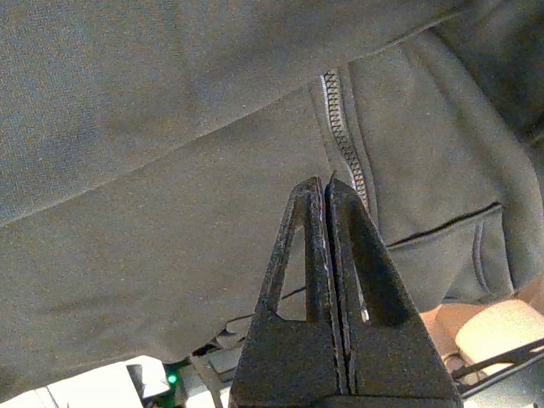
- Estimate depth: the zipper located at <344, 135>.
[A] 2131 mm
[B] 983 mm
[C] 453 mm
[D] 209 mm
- D
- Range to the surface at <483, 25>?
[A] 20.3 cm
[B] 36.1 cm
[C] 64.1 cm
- A
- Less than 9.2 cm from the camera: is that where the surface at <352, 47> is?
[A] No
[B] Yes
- A
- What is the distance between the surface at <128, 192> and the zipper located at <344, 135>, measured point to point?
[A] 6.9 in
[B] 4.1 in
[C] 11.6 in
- B
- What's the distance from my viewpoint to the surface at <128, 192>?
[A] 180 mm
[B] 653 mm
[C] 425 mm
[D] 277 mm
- A
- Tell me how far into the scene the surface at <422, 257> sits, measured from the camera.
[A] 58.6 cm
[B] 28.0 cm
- B
